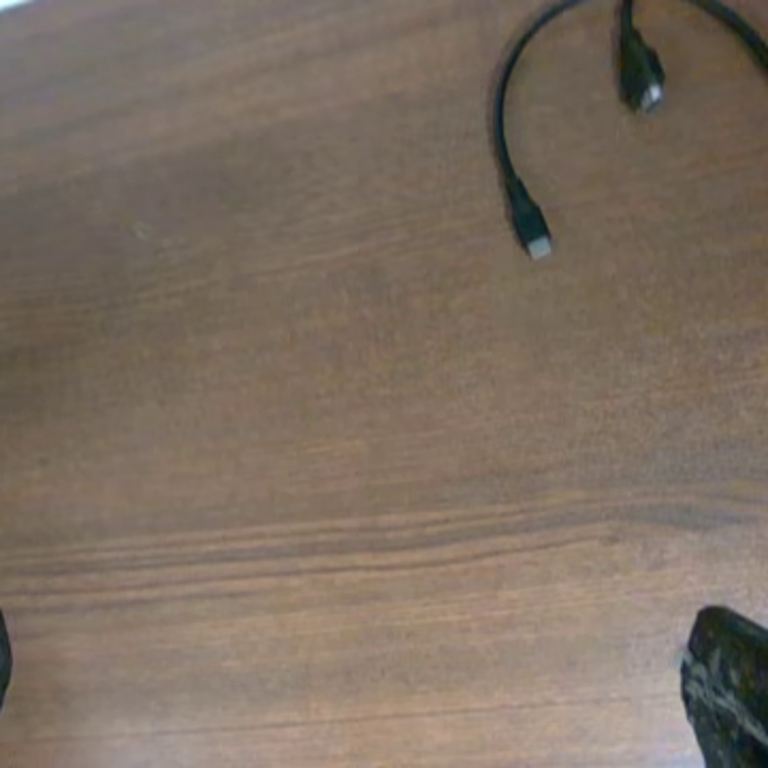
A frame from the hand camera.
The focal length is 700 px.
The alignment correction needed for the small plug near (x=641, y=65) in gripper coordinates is 16 cm to the right and 7 cm up.
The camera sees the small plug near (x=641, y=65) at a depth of 38 cm.
